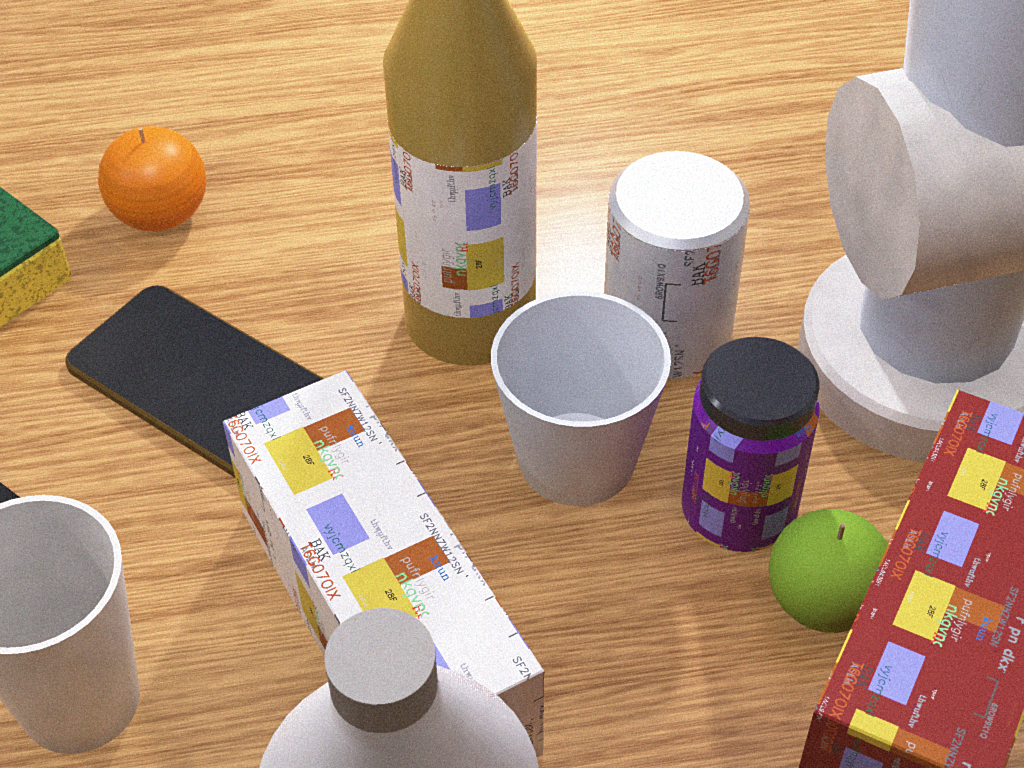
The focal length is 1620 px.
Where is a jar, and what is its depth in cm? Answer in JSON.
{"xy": [749, 442], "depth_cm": 76.5}
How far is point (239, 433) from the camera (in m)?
0.788
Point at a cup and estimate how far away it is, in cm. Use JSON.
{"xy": [46, 600], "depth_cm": 76.6}
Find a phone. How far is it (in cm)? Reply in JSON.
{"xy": [183, 369], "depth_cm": 90.7}
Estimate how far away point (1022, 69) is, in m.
0.721
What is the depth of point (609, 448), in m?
0.806
